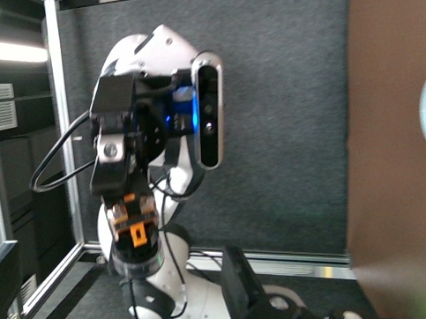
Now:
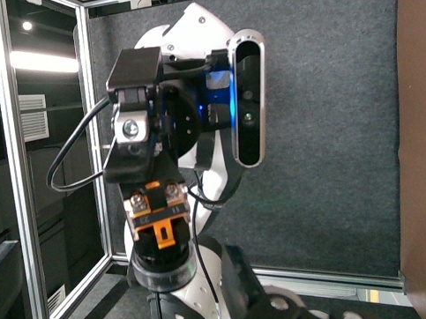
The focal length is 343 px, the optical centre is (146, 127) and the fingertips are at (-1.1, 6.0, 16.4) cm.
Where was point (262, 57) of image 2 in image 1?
[219, 78]
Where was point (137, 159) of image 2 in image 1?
[116, 175]
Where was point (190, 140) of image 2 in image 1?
[158, 148]
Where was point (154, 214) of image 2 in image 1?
[131, 219]
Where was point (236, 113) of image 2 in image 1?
[198, 124]
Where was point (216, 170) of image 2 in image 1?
[182, 167]
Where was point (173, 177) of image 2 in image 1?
[145, 190]
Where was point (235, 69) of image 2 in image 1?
[197, 87]
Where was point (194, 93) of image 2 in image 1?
[162, 106]
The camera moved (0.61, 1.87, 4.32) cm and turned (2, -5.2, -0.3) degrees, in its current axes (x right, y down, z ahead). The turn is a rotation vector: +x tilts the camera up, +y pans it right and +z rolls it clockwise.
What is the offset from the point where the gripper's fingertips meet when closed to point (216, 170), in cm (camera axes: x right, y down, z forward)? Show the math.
In image 1: (182, 167)
Lens distortion: small
Corrected for the turn = (182, 167) rotated by (-2, 5.2, 0.3) degrees = (214, 180)
Disparity in y = 180 - 170 = 10 px
Pixels from centre = 180 - 127 = 53 px
Depth = (focal length × move down - pixels from centre × move ahead) / disparity = (343 × 1.87 - 53 × 4.32) / 10 = (641.41 - 228.96) / 10 = 412.45 / 10 = 41.2 cm
Right of the camera = (x - centre x) × depth / focal length = (216 - 146) × 41.2 / 343 = 8.4 cm
Down from the camera = (y - centre y) × depth / focal length = (170 - 127) × 41.2 / 343 = 5.2 cm
From the fingertips = (right, down, depth) - fingertips = (8.4, 5.2, 41.2) - (-1.1, 6.0, 16.4) = (9.5, -0.8, 24.8) cm
Between the fingers? no
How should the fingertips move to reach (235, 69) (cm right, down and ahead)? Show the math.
In image 1: (197, 87)
Lens distortion: small
Corrected for the turn = (197, 87) rotated by (-2, 5.2, 0.3) degrees = (229, 99)
Disparity in y = 99 - 69 = 30 px
Pixels from centre = 99 - 127 = -28 px
Depth = (focal length × move down - pixels from centre × move ahead) / disparity = (343 × 1.87 - (-28) × 4.32) / 30 = (641.41 - (-120.96)) / 30 = 762.37 / 30 = 25.4 cm
Right of the camera = (x - centre x) × depth / focal length = (235 - 146) × 25.4 / 343 = 6.6 cm
Down from the camera = (y - centre y) × depth / focal length = (69 - 127) × 25.4 / 343 = -4.3 cm
From the fingertips = (right, down, depth) - fingertips = (6.6, -4.3, 25.4) - (-1.1, 6.0, 16.4) = (7.7, -10.3, 9.0) cm
Between the fingers? no
